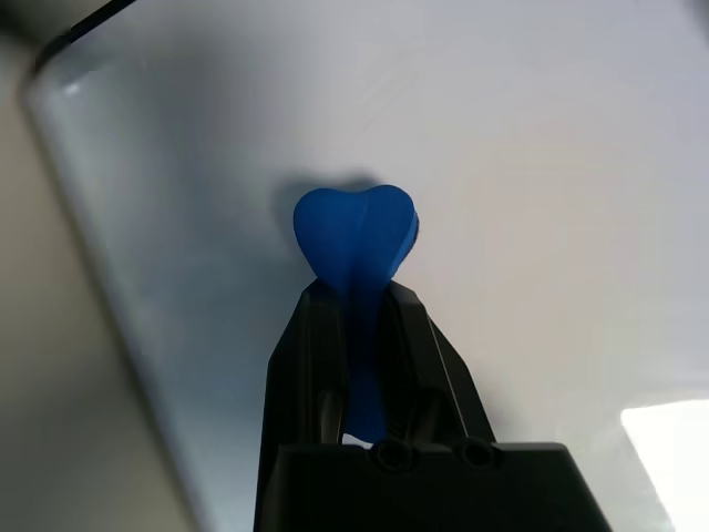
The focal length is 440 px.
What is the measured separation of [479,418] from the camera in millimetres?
83

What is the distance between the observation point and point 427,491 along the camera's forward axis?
60 millimetres

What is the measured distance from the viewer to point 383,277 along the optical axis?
12.6 cm

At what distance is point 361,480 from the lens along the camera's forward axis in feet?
0.20

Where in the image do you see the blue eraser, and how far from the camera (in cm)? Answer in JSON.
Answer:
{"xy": [355, 233], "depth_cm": 13.0}

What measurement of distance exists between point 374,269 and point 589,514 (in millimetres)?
79

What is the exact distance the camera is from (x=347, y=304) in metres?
0.12

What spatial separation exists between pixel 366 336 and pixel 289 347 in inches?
1.30

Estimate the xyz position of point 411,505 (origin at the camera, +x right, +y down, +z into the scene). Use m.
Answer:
(0.008, 0.032, 0.058)

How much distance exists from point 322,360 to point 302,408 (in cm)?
1.3

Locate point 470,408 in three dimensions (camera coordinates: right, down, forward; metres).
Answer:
(0.024, 0.028, 0.085)

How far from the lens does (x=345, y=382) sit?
85mm

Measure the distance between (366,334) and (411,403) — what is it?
0.117 ft

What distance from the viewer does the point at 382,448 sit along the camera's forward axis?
0.07m

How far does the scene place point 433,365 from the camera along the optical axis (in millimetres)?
93
